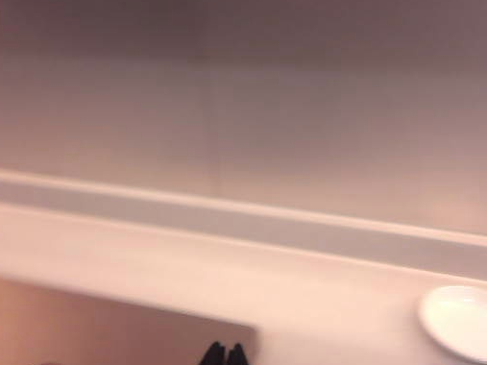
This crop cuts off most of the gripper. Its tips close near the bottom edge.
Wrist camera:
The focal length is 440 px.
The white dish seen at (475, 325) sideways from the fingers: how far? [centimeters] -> 21.3 cm right, approximately.
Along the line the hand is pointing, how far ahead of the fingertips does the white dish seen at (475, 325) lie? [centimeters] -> 25.1 cm more.
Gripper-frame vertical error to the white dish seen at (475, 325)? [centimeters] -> Move 26.5 cm down.
